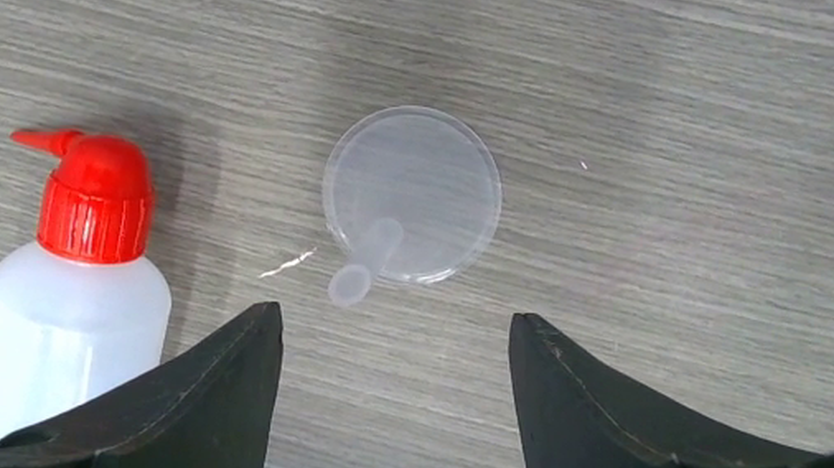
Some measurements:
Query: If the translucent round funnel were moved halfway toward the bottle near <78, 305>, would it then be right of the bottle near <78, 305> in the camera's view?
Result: yes
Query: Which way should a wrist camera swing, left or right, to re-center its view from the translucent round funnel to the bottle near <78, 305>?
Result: left
